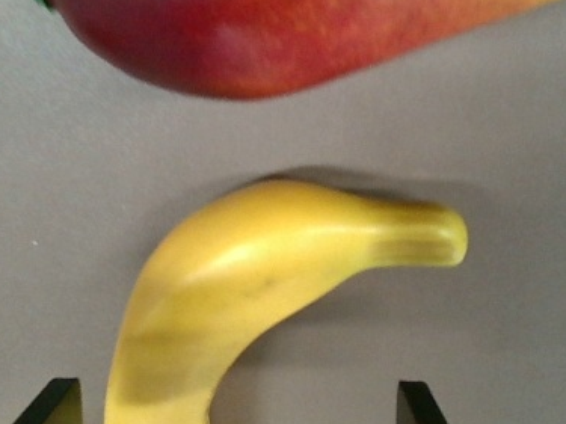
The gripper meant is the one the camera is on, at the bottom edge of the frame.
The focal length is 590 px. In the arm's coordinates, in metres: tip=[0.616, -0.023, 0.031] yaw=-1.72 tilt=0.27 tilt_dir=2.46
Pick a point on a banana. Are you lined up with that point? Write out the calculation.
Banana: pixel (195, 356)
Where the gripper would land: (259, 343)
Error right in the picture ≈ -0.011 m
Error up in the picture ≈ 0.019 m (measured in the arm's xy plane; from this camera angle, the point appears below the landing spot)
Picture right, in the arm's axes = (cos(yaw), sin(yaw)) = (cos(-1.72), sin(-1.72)) = (-0.149, -0.989)
Picture up, in the arm's axes = (-sin(yaw), cos(yaw)) = (0.989, -0.149)
Move = error right × picture right + error up × picture up = -0.011 × (-0.149, -0.989) + 0.019 × (0.989, -0.149) = (0.020, 0.008) m
Goal = tip + move = (0.616, -0.023) + (0.020, 0.008) = (0.636, -0.015) m
Length of the move = √(0.020² + 0.008²) = 0.022 m
Lined up (within 0.02 m)? 0.022 ≥ 0.02, so no
